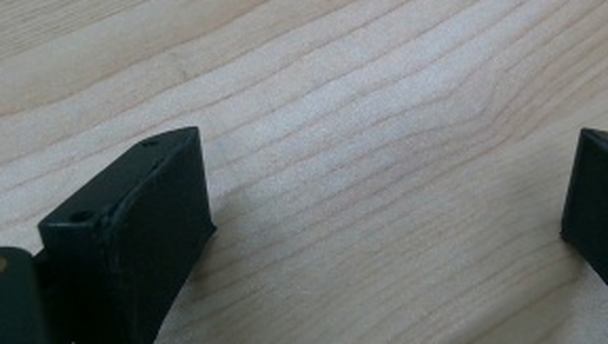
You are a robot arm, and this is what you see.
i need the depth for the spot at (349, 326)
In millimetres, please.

97

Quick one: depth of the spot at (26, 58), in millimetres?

131

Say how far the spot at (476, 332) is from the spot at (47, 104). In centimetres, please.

11.7

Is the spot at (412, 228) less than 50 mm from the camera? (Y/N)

N

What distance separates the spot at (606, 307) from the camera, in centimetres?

9.2

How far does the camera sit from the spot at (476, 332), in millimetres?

93

